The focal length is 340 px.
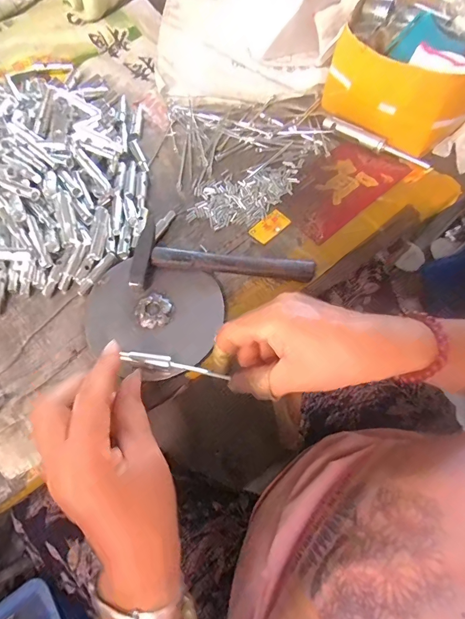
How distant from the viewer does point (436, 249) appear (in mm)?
868

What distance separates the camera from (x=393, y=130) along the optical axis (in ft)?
1.311

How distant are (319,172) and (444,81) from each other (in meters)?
0.140

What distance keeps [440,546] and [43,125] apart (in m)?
0.524

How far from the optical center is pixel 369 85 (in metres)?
0.378

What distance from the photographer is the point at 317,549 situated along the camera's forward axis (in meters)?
0.277

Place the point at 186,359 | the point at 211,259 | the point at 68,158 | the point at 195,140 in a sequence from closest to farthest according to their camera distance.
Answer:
the point at 186,359
the point at 211,259
the point at 68,158
the point at 195,140

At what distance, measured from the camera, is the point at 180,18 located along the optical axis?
523mm

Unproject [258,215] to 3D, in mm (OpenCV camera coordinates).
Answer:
(29, -104, 375)

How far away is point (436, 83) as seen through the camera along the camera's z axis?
1.097 feet

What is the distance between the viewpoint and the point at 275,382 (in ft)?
0.841

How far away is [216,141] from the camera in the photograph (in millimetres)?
421

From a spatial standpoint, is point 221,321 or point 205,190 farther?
point 205,190

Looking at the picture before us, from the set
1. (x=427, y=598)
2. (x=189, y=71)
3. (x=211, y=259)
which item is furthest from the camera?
(x=189, y=71)

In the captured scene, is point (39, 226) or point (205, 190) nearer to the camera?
point (39, 226)

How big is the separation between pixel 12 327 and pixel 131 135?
0.268 m

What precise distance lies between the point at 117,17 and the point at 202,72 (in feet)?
0.554

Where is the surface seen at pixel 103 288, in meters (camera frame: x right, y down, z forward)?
(-0.125, -0.021, 0.328)

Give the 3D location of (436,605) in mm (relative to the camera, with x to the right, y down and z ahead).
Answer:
(119, 172, 197)

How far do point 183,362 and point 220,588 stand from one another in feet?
0.912

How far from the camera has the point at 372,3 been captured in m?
0.404

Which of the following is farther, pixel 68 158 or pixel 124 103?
pixel 124 103

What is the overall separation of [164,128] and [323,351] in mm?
355
